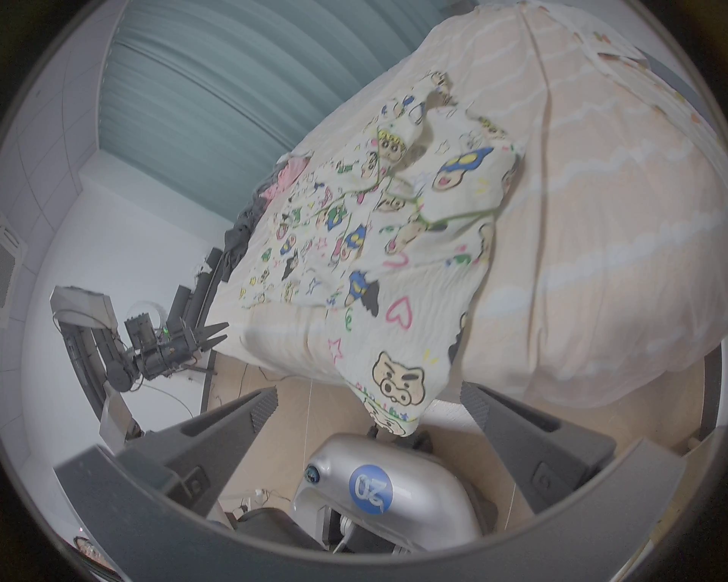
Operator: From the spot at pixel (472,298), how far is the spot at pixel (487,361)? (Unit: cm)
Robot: 4.4 centimetres
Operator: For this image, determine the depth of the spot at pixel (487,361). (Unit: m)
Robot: 0.107 metres
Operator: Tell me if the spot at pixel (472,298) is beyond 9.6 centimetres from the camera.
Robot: Yes
